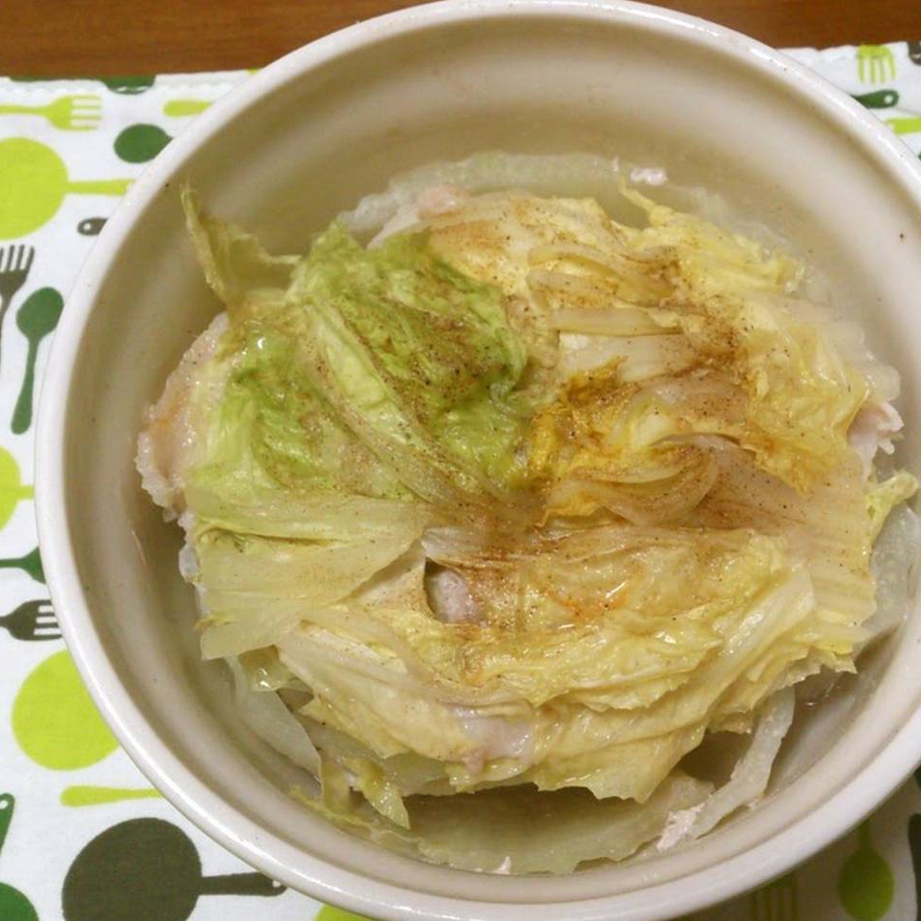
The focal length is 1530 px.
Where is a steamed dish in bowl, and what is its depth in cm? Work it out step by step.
Location: (526, 505)
Endpoints: (150, 415), (904, 603)
Apparent size = sqrt((904 - 150)**2 + (603 - 415)**2) = 777 px
True size ~ 14.0 cm
Distance = focal length * true size / apparent size = 1530 * 14.0 / 777 = 27.6 cm
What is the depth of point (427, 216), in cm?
30.6
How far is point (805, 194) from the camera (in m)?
0.30
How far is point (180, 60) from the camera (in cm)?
39.6
